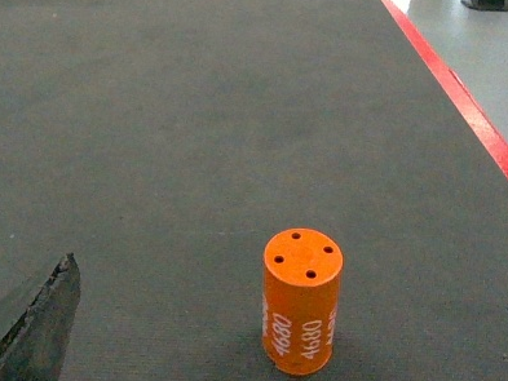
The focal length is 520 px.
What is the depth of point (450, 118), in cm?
61.0
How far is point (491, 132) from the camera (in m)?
0.57
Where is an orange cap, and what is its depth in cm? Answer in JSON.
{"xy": [300, 300], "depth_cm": 27.5}
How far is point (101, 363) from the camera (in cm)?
31.3
